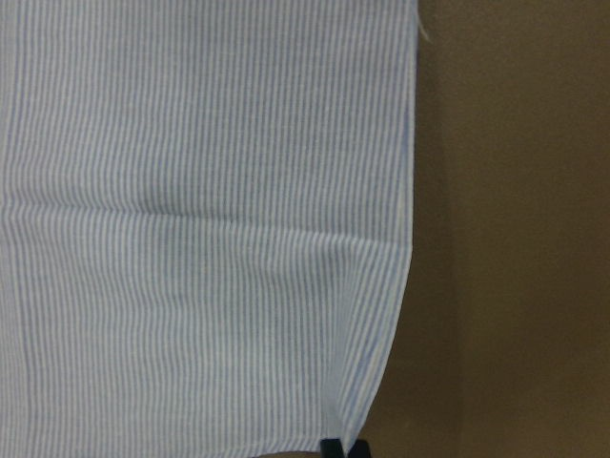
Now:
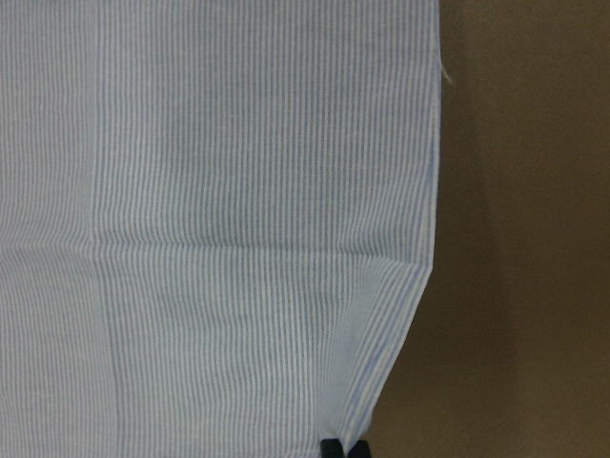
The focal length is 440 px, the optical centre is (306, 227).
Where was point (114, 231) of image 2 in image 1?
[31, 191]
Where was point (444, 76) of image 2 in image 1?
[421, 33]
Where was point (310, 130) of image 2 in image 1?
[264, 84]
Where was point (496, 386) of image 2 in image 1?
[459, 385]
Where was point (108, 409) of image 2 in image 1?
[17, 398]
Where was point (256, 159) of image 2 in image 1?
[201, 115]
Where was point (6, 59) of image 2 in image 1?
out of view
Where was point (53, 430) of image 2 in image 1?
out of view
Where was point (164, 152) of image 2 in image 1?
[94, 101]
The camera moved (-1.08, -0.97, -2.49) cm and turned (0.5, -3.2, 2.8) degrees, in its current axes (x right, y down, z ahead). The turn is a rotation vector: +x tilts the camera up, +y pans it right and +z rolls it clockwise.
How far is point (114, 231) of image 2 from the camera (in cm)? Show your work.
Same point in image 1: (31, 191)
Lens distortion: small
With the camera's turn undone = (31, 191) rotated by (-0.5, 3.2, -2.8) degrees = (63, 208)
Shift in x = 63 - 114 = -51 px
Pixels from centre = 63 - 306 = -243 px
Depth = (focal length * move right - pixels from centre * move ahead) / shift = (440 * (-1.08) - (-243) * (-2.49)) / (-51) = (-475.2 - 605.07) / (-51) = -1080.27 / (-51) = 21.2 cm
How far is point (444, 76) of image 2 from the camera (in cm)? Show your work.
Same point in image 1: (421, 33)
Lens distortion: small
With the camera's turn undone = (421, 33) rotated by (-0.5, 3.2, -2.8) degrees = (437, 29)
Shift in y = 29 - 76 = -47 px
Pixels from centre = 29 - 227 = -198 px
Depth = (focal length * move down - pixels from centre * move ahead) / shift = (440 * (-0.97) - (-198) * (-2.49)) / (-47) = (-426.8 - 493.02) / (-47) = -919.82 / (-47) = 19.6 cm
